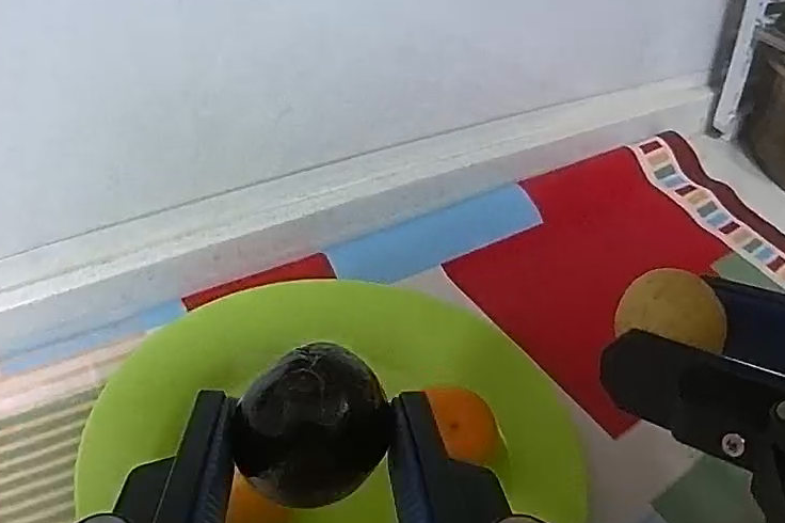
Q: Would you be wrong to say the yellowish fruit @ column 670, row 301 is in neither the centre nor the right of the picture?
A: yes
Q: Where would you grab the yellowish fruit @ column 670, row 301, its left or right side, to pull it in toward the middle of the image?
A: left
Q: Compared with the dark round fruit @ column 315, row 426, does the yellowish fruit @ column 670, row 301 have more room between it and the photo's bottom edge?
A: yes
